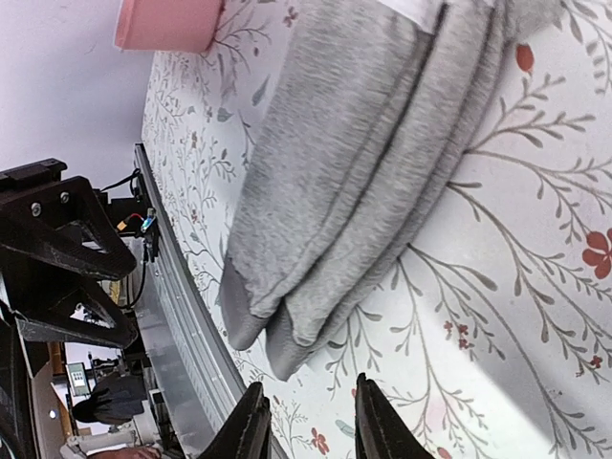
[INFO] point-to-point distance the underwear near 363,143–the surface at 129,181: 61.1 cm
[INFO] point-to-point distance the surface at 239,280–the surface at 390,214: 9.9 cm
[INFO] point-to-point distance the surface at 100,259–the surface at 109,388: 311.8 cm
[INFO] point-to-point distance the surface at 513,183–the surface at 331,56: 7.8 cm
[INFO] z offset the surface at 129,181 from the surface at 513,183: 49.3 cm
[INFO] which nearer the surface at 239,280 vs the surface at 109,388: the surface at 239,280
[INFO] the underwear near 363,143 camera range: 9.8 cm
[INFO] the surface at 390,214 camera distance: 9.8 cm
